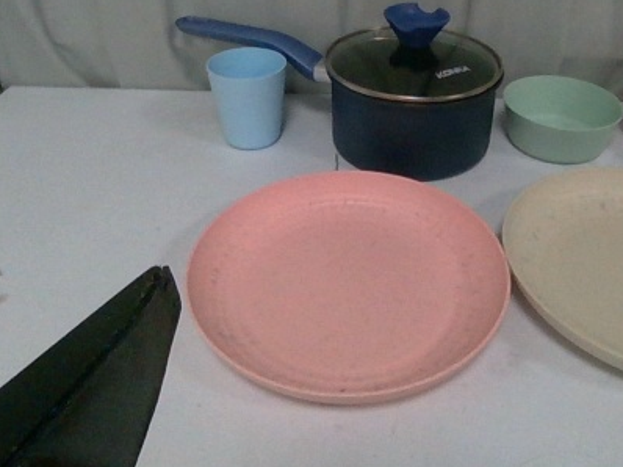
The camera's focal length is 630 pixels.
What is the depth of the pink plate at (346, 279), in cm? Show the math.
Real size ≈ 22.2 cm
Edges: (187, 287), (509, 287)
Size in the image = 509 - 187 = 322 px
Distance = focal length · real size / size in the image = 630 · 22.2 / 322 = 43.4 cm
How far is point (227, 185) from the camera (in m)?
0.583
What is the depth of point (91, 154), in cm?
62.5
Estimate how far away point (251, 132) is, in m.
0.621
